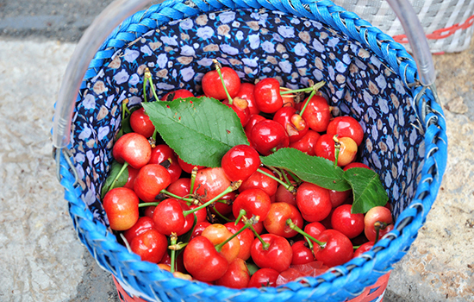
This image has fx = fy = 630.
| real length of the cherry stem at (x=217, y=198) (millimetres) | 34 |
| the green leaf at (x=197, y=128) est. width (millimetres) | 37 |
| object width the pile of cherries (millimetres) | 151 |
